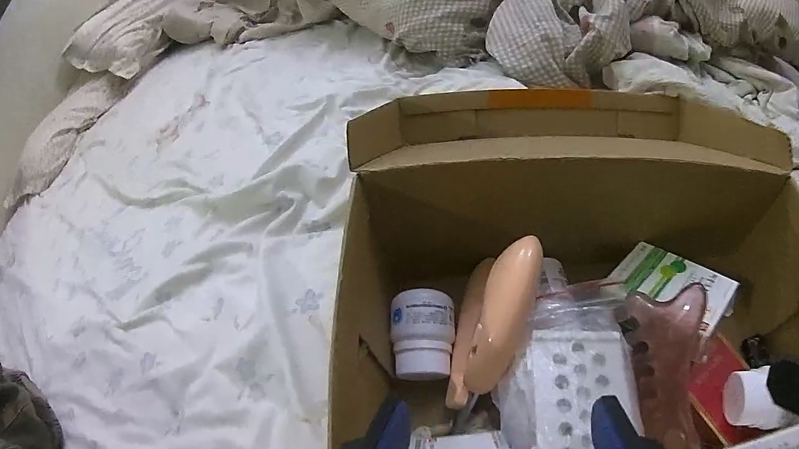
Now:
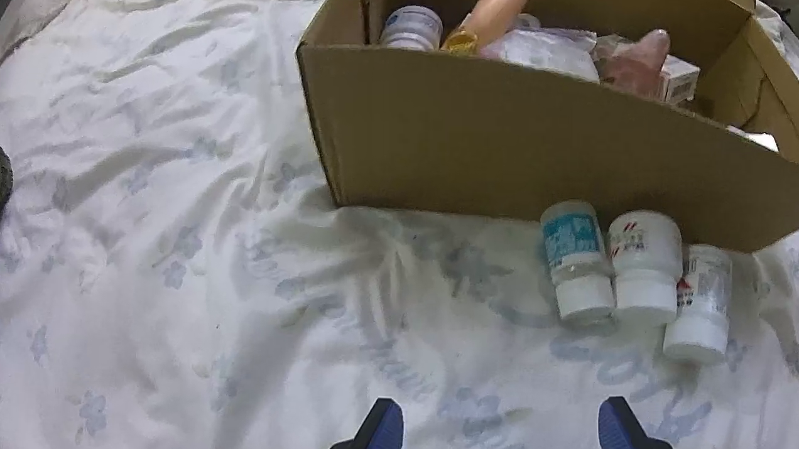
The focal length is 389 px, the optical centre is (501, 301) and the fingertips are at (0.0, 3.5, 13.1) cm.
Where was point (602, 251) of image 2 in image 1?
out of view
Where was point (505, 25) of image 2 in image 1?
[523, 322]
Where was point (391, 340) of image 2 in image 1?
out of view
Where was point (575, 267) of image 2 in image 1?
out of view
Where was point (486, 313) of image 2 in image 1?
out of view
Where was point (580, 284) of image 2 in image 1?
out of view
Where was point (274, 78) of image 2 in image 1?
[295, 408]
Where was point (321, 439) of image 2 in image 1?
out of view
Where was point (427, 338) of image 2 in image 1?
out of view
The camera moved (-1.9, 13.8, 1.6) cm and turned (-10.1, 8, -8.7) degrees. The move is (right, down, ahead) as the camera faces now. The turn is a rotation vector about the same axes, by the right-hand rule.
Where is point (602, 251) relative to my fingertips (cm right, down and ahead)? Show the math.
In image 1: out of view, so can't triangulate
Depth ≈ 17.7 cm
Right of the camera ≈ 4.8 cm
Down from the camera ≈ -2.4 cm
From the fingertips = (right, down, depth) − fingertips = (4.8, -2.4, 17.7) − (0.0, 3.5, 13.1) = (4.8, -5.9, 4.6) cm
Would the fingertips close on that exact spot? no
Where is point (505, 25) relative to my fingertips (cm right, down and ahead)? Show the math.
In image 1: (523, 322)
Lens distortion: too large to triangulate
Depth ≈ 18.1 cm
Right of the camera ≈ 0.3 cm
Down from the camera ≈ -15.8 cm
From the fingertips = (right, down, depth) − fingertips = (0.3, -15.8, 18.1) − (0.0, 3.5, 13.1) = (0.3, -19.3, 5.0) cm
Would the fingertips close on that exact spot? no
